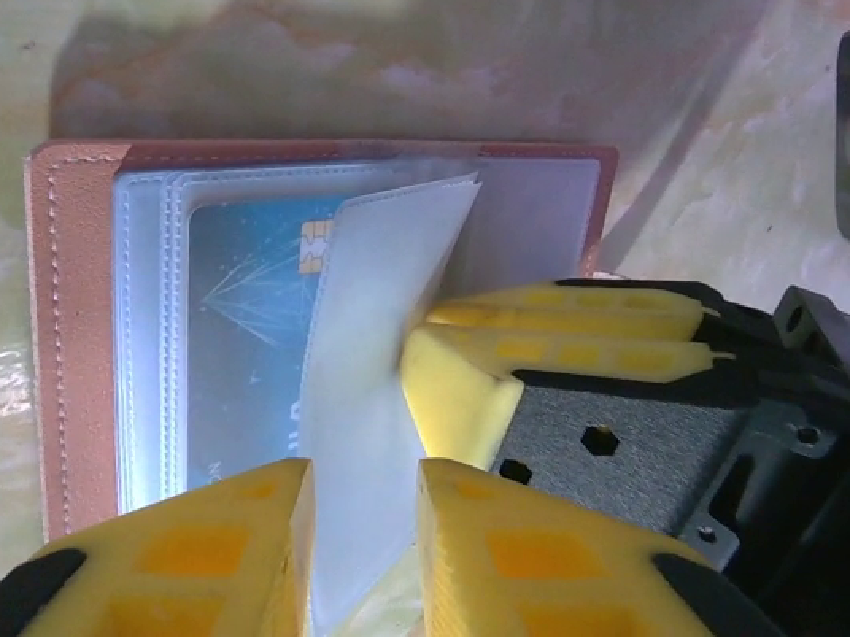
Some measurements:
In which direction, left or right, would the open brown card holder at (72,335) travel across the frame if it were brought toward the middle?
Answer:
Right.
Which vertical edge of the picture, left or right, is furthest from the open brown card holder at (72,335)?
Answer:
Right.
